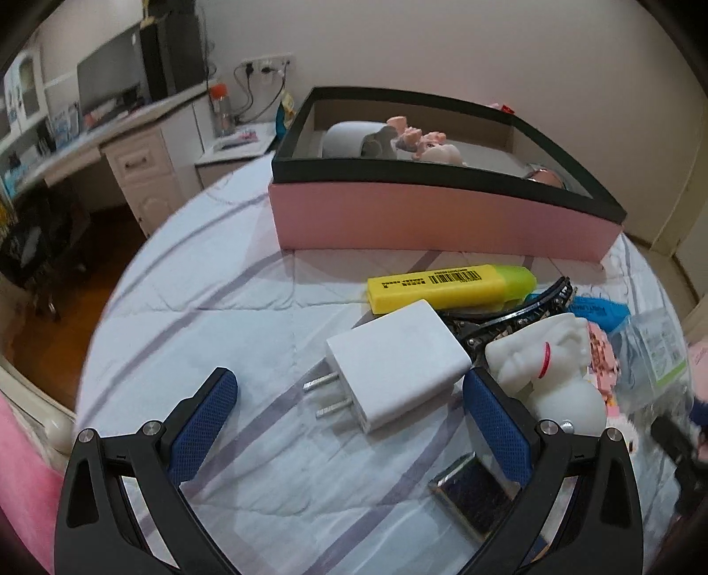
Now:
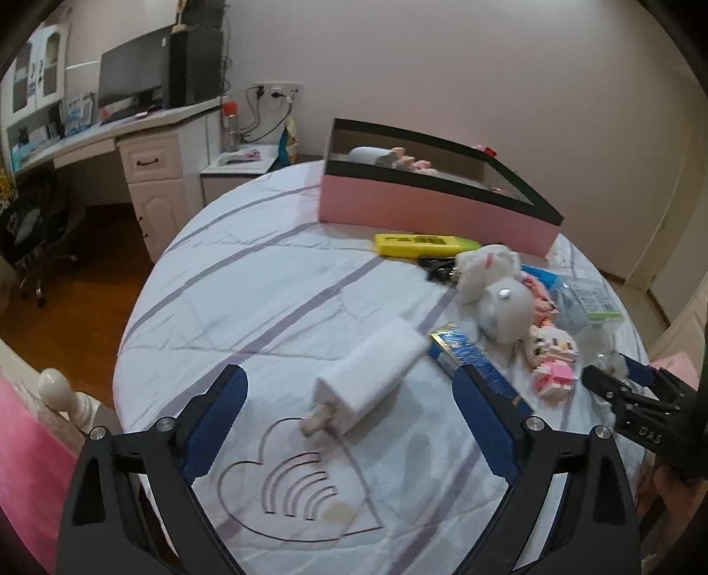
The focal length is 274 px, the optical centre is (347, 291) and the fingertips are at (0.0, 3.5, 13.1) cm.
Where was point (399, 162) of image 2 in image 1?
[401, 139]
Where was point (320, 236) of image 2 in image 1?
[280, 283]
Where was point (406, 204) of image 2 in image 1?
[414, 213]
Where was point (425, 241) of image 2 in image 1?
[447, 280]
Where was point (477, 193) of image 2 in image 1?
[517, 186]
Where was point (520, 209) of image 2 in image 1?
[575, 205]
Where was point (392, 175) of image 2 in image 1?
[384, 170]
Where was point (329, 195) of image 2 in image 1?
[287, 214]
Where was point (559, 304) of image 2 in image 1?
[622, 358]
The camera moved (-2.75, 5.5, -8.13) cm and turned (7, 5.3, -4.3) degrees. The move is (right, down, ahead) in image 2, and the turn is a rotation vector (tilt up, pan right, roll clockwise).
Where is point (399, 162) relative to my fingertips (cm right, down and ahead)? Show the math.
Match in image 1: (401, 139)
Lens distortion: significant, but it mostly cancels in the depth
Without the rotation = (401, 139) rotated by (-7, -5.3, 4.3) degrees = (382, 185)
Parallax in y = 185 - 162 = 23 px
Pixels from centre = 185 - 291 = -106 px
Depth = (focal length * move down - pixels from centre * move ahead) / parallax = (274 * 5.5 - (-106) * (-8.13)) / 23 = (1507 - 861.78) / 23 = 645.22 / 23 = 28.1 cm
Right of the camera ≈ 6.0 cm
Down from the camera ≈ -14.5 cm
From the fingertips = (right, down, depth) - fingertips = (6.0, -14.5, 28.1) - (0.0, 3.5, 13.1) = (6.0, -18.0, 15.0) cm
If I closed now, would that point be between the fingertips? no
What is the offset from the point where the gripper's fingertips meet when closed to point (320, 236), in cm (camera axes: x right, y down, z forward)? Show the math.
Match in image 1: (280, 283)
Lens distortion: small
Without the rotation = (280, 283) rotated by (-7, -5.3, 4.3) degrees = (252, 311)
Parallax in y = 311 - 236 = 75 px
Pixels from centre = 311 - 291 = 20 px
Depth = (focal length * move down - pixels from centre * move ahead) / parallax = (274 * 5.5 - 20 * (-8.13)) / 75 = (1507 - (-162.6)) / 75 = 1669.6 / 75 = 22.3 cm
Right of the camera = (x - centre x) * depth / focal length = (320 - 347) * 22.3 / 274 = -2.2 cm
Down from the camera = (y - centre y) * depth / focal length = (236 - 291) * 22.3 / 274 = -4.5 cm
From the fingertips = (right, down, depth) - fingertips = (-2.2, -4.5, 22.3) - (0.0, 3.5, 13.1) = (-2.2, -8.0, 9.2) cm
If I closed now, would that point be between the fingertips? no
